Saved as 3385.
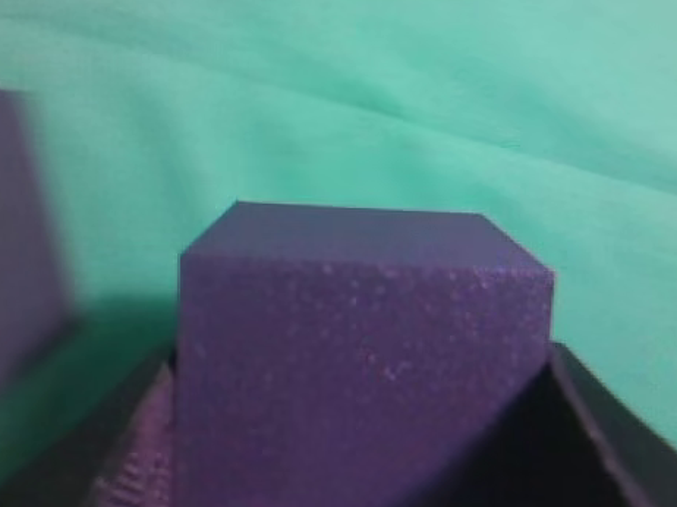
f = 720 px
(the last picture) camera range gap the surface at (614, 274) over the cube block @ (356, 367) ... 0.137 metres
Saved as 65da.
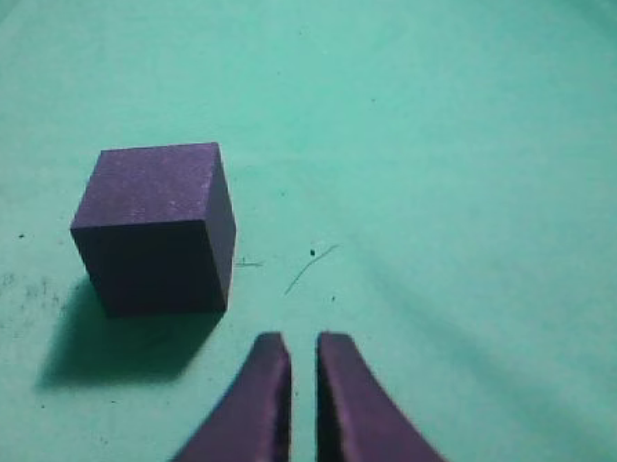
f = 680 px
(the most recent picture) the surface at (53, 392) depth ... 0.288 metres
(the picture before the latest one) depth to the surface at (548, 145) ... 0.240 metres
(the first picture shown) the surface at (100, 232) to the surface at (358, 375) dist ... 0.165 metres
